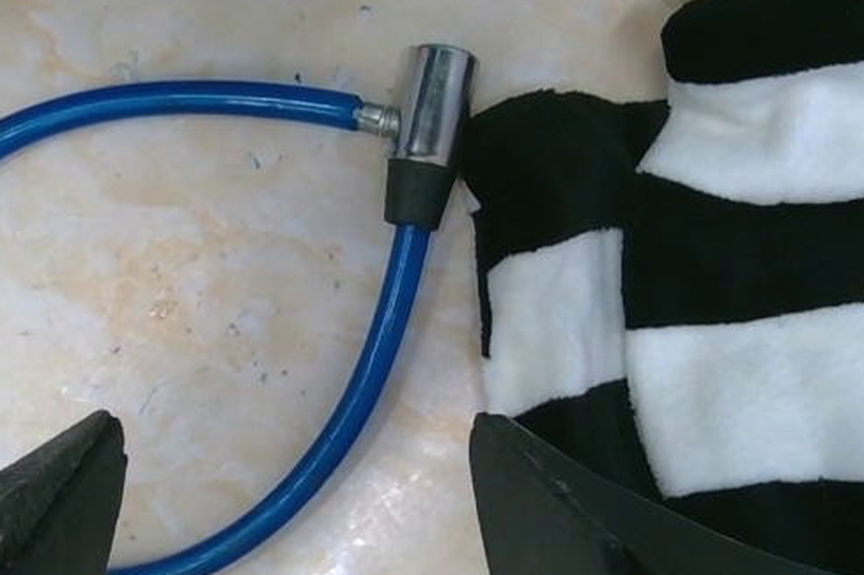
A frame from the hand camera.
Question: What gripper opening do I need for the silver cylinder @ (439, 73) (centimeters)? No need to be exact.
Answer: Probably around 2 cm.

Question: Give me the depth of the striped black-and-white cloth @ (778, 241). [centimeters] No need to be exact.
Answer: Roughly 25 cm from the viewpoint.

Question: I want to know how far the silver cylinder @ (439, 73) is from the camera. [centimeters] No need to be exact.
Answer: Approximately 26 cm.

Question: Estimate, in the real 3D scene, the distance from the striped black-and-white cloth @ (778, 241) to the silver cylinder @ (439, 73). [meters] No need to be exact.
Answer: It's about 0.12 m.

